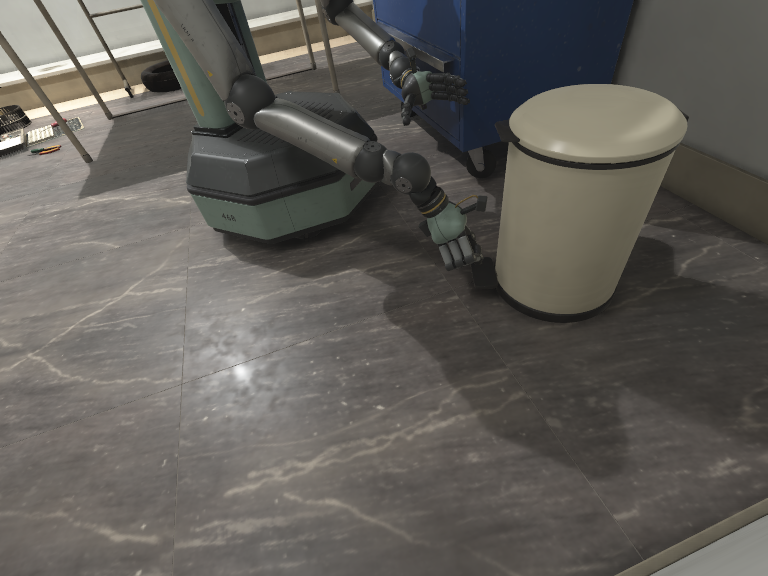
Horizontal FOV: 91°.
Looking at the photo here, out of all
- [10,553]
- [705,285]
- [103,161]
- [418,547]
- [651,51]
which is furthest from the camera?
[103,161]

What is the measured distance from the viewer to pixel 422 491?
582mm

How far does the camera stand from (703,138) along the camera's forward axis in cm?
90.6

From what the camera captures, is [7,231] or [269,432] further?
[7,231]

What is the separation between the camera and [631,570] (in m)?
0.394

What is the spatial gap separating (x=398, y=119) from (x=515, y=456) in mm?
1390

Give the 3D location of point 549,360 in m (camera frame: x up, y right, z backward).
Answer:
(-0.136, 0.310, -0.711)

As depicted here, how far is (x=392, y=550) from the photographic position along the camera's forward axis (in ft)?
1.752

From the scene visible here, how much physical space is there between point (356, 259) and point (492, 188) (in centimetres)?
47.9

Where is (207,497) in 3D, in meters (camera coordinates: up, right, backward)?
(-0.340, -0.287, -0.617)

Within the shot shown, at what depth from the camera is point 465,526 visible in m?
0.543

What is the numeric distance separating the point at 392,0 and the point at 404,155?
0.809 metres

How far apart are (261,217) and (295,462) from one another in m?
0.587

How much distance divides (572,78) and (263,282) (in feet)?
3.223

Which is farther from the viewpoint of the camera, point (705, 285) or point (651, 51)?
point (651, 51)

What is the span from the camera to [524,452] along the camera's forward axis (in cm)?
60.3

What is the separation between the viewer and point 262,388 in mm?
749

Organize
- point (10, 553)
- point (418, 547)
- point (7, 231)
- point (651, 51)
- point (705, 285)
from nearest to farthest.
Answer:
point (418, 547)
point (10, 553)
point (705, 285)
point (651, 51)
point (7, 231)

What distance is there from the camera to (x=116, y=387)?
796 millimetres

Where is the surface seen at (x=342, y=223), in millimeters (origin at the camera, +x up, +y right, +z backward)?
(188, -121, -1109)

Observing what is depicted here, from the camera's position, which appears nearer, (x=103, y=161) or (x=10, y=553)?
(x=10, y=553)

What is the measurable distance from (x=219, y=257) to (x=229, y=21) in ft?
1.955

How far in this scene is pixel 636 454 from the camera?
1.902 feet
